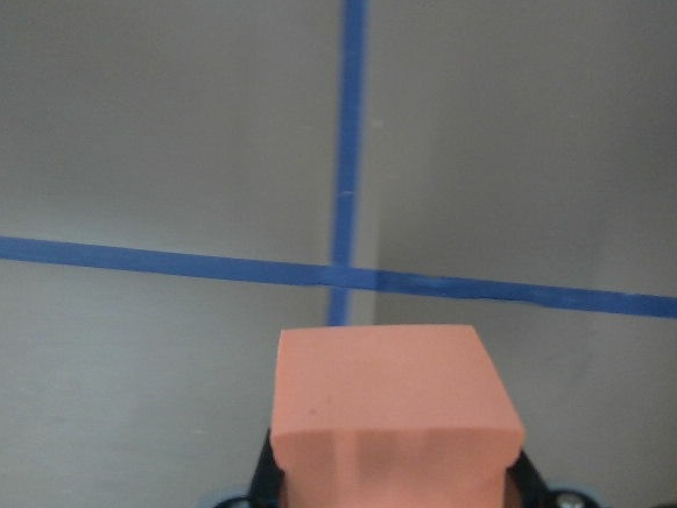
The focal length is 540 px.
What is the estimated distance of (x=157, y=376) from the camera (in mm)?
248

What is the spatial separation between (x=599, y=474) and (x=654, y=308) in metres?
0.085

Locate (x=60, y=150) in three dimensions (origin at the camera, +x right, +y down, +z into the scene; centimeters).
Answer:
(-11.8, -4.4, 23.1)

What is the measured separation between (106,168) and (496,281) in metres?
0.176

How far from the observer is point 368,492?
0.149 m

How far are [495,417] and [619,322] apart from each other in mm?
131

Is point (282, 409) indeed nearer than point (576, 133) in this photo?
Yes

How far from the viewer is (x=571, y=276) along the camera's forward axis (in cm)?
24.0

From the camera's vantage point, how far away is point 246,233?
237 millimetres

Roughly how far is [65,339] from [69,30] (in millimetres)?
132

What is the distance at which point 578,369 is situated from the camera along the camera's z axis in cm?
24.7

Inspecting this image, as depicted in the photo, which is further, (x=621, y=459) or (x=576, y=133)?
(x=621, y=459)

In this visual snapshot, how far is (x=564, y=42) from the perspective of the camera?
8.80 inches

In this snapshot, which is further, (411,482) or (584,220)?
(584,220)

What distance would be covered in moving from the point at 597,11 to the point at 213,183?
0.573 feet

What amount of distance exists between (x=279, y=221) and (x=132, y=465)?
13.6 centimetres

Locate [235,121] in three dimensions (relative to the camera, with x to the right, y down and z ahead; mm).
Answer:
(-43, -56, 229)

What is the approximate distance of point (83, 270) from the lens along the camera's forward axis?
240 mm

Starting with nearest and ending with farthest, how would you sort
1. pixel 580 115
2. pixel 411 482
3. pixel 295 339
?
pixel 411 482 → pixel 295 339 → pixel 580 115

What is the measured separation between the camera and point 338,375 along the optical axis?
160 mm

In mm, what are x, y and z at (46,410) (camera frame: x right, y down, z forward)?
(-135, 73, 251)

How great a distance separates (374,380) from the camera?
159mm

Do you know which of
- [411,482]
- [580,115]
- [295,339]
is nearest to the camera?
[411,482]
